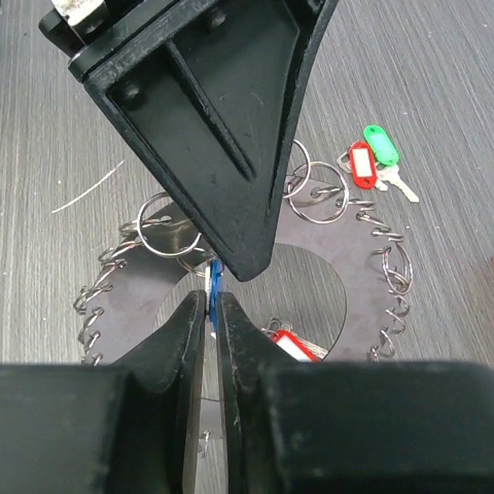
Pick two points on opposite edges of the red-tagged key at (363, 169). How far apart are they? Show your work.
Real span: about 4.6 cm
Endpoints: (358, 142), (367, 188)
Apparent span = sqrt((367 - 358)^2 + (188 - 142)^2) = 47 px
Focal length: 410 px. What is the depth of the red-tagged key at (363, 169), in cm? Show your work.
Depth = focal length * real span / apparent span = 410 * 4.6 / 47 = 40.1 cm
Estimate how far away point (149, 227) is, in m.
0.14
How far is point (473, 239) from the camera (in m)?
0.36
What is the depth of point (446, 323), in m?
0.33
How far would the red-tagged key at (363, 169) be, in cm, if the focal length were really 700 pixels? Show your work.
Depth = focal length * real span / apparent span = 700 * 4.6 / 47 = 68.5 cm
